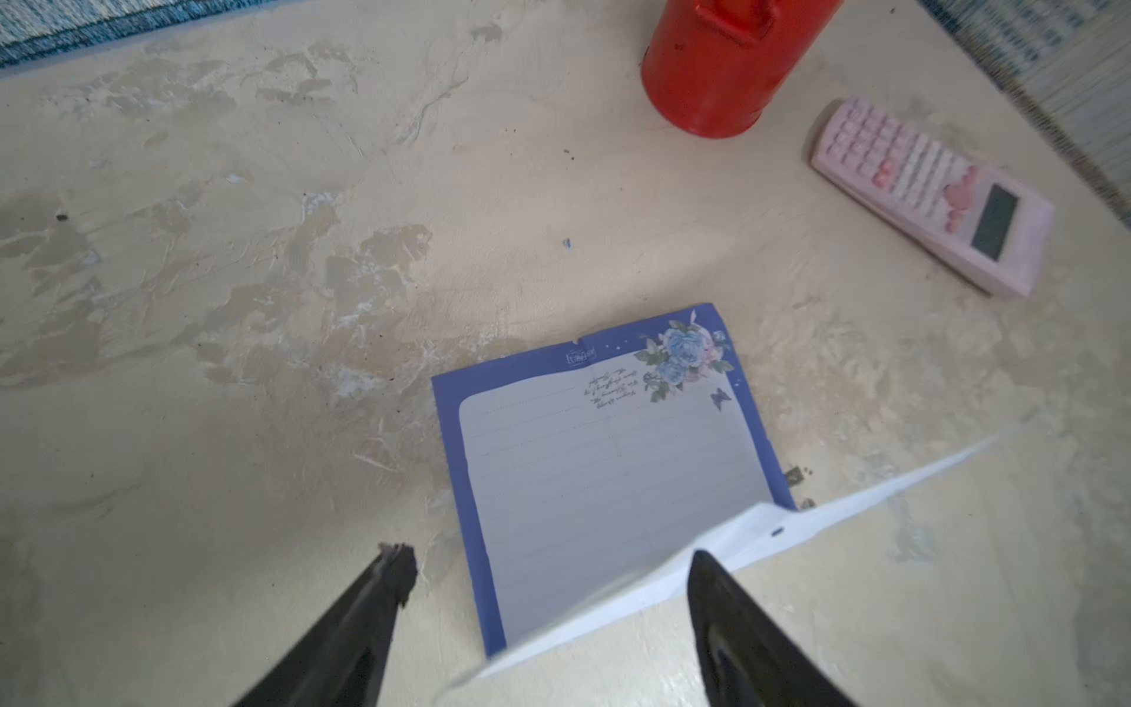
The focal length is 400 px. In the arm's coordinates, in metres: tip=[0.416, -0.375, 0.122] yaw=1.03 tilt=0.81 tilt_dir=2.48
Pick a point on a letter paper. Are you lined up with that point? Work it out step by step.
Letter paper: pixel (598, 476)
Going straight down, the gripper lands at: (522, 529)
Offset right in the image ≈ 0.037 m
Offset up in the image ≈ 0.022 m
Image right, in the arm's axes = (cos(yaw), sin(yaw)) = (cos(1.03), sin(1.03)) = (0.515, 0.857)
Image up, in the arm's axes = (-sin(yaw), cos(yaw)) = (-0.857, 0.515)
Move = offset right × image right + offset up × image up = 0.037 × (0.515, 0.857) + 0.022 × (-0.857, 0.515) = (0.000, 0.043) m
Target = tip + move = (0.416, -0.375) + (0.000, 0.043) = (0.416, -0.332) m
Length of the move = √(0.000² + 0.043²) = 0.043 m
Lined up (within 0.02 m)? 0.043 ≥ 0.02, so no
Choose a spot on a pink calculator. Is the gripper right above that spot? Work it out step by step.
Pink calculator: pixel (931, 197)
Going straight down, the gripper lands at: (522, 529)
Offset right in the image ≈ 0.262 m
Offset up in the image ≈ 0.184 m
Image right, in the arm's axes = (cos(yaw), sin(yaw)) = (cos(1.03), sin(1.03)) = (0.515, 0.857)
Image up, in the arm's axes = (-sin(yaw), cos(yaw)) = (-0.857, 0.515)
Move = offset right × image right + offset up × image up = 0.262 × (0.515, 0.857) + 0.184 × (-0.857, 0.515) = (-0.023, 0.319) m
Target = tip + move = (0.416, -0.375) + (-0.023, 0.319) = (0.393, -0.056) m
Length of the move = √((-0.023)² + 0.319²) = 0.320 m
Lined up (within 0.02 m)? 0.320 ≥ 0.02, so no
